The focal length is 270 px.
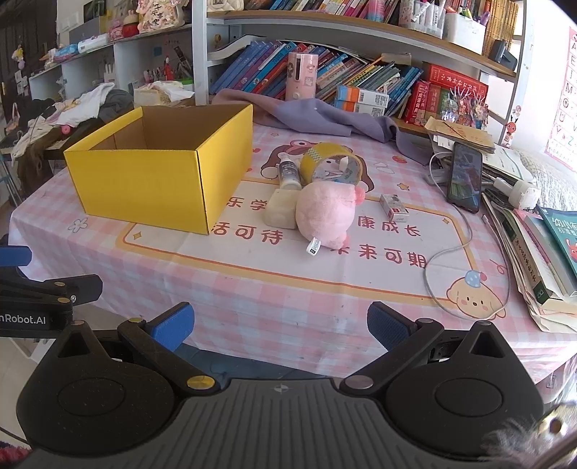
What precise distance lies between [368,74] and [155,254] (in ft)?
2.391

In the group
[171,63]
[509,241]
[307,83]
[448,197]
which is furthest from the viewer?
[171,63]

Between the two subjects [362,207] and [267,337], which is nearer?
[267,337]

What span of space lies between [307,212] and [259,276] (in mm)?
90

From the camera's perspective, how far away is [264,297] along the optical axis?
0.904 ft

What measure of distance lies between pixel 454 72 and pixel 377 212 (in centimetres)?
62.1

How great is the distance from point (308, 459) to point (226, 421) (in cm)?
1.8

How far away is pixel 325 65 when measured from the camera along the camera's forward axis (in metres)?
0.654

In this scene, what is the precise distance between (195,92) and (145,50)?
493 millimetres

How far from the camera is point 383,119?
0.624 metres

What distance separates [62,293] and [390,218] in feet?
1.315

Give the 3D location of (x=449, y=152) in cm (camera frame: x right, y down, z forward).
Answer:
(37.0, -19.1, 48.0)

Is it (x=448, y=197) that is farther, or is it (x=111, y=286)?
(x=448, y=197)

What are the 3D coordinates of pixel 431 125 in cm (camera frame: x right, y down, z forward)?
(36.9, -27.8, 53.4)

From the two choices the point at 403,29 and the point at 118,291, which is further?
the point at 403,29

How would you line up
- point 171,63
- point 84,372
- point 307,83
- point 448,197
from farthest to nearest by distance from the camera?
point 171,63 > point 307,83 > point 448,197 > point 84,372

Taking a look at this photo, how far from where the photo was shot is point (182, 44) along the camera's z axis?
84.1cm

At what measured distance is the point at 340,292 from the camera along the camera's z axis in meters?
0.285

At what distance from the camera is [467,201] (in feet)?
1.391

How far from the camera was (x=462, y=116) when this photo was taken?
22.98 inches

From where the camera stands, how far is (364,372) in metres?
0.061

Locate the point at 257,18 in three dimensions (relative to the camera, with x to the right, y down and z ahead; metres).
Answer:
(-0.066, -0.671, 0.607)

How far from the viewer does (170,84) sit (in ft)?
1.964
